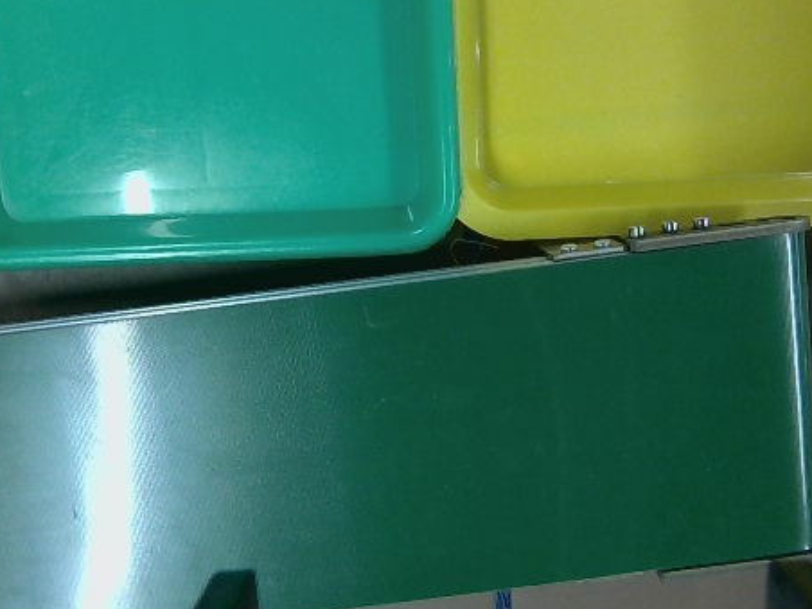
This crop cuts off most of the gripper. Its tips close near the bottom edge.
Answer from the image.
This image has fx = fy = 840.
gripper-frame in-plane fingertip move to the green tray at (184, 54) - left: 140 mm, then up: 141 mm
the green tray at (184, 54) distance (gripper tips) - 331 mm
